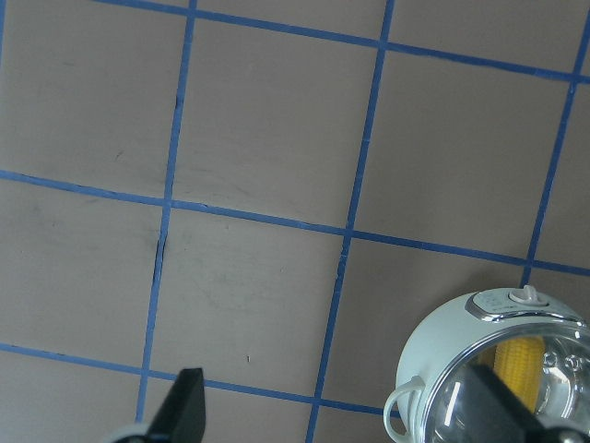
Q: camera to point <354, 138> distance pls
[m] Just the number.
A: 0.542
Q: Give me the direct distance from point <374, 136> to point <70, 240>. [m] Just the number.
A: 0.422
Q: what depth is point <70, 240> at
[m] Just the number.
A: 0.565
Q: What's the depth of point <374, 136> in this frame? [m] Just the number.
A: 0.541
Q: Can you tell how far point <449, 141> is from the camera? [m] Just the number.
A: 0.540
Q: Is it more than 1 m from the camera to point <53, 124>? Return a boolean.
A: false
